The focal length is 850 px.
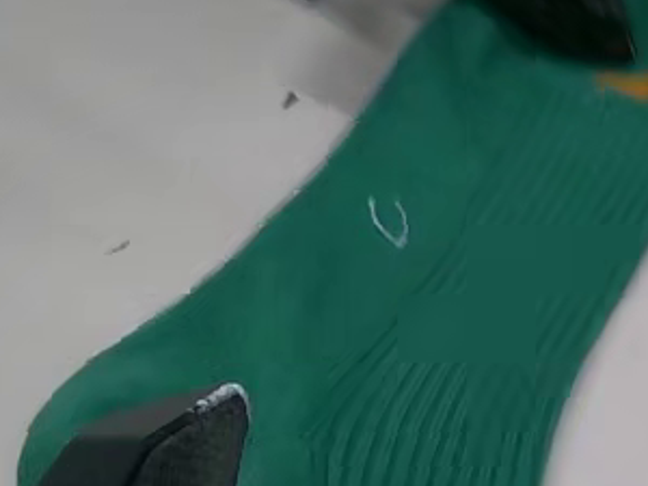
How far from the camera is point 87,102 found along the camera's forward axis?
22.2cm

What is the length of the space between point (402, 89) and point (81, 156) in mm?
81

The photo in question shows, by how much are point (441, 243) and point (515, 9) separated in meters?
0.078

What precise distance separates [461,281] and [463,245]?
0.036ft

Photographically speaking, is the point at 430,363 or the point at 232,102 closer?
the point at 430,363

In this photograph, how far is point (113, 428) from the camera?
83 mm

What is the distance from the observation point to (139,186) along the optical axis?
207mm

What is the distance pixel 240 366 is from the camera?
173 mm

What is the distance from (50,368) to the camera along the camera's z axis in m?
0.176

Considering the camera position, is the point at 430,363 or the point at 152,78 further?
the point at 152,78

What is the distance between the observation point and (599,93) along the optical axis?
0.751 ft

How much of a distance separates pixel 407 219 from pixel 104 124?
0.077 metres

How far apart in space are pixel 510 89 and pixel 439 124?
0.083 feet

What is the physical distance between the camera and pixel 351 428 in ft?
0.538

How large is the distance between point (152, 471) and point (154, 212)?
130 mm

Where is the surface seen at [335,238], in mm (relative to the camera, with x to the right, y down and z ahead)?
(3, -1, 196)

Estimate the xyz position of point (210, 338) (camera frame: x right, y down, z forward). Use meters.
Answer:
(-0.023, 0.019, 0.177)

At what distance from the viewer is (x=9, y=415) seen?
0.169 meters

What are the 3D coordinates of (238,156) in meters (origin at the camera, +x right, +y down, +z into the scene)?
(-0.020, -0.020, 0.213)

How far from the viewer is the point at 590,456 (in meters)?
0.163
